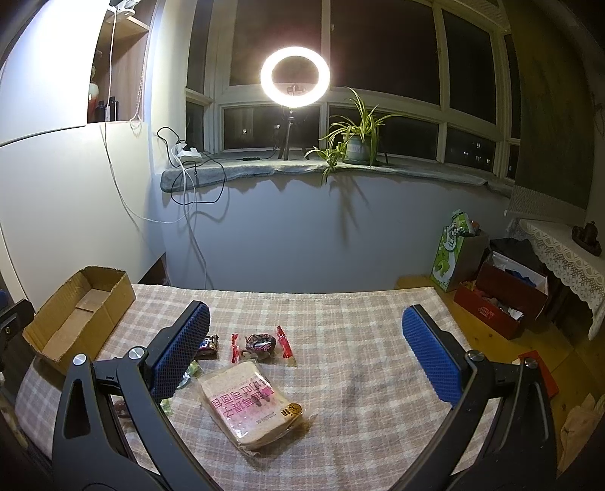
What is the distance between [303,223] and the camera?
2.674 ft

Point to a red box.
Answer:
(501, 296)

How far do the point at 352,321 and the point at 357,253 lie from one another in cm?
52.0

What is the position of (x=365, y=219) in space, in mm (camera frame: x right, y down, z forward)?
(224, -67, 821)

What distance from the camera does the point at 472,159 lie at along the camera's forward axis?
153.7 cm

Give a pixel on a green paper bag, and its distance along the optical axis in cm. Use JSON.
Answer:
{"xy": [455, 257], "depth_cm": 77.4}

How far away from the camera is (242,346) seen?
32.0 cm

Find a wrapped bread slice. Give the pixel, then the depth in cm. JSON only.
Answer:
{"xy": [252, 402], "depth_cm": 20.4}

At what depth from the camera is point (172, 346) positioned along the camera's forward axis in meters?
0.070

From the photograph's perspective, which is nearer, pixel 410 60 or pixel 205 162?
pixel 205 162

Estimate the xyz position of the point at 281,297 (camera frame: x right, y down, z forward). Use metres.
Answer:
(-0.044, 0.114, 0.435)

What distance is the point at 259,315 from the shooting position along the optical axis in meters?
0.385

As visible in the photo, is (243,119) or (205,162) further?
(243,119)

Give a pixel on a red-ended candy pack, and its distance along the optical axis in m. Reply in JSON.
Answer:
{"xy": [261, 344], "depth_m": 0.297}

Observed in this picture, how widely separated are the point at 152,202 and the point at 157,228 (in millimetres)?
107

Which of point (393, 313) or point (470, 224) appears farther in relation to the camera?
point (470, 224)

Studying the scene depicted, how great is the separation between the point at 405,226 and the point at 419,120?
1.126 meters

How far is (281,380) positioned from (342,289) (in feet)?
2.281

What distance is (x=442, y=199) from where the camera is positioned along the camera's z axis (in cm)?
80.2

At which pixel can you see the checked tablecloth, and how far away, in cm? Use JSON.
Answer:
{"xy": [340, 321], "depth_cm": 37.6}

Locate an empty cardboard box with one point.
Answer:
(81, 306)

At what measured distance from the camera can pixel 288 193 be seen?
0.772 metres

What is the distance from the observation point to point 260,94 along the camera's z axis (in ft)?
4.192
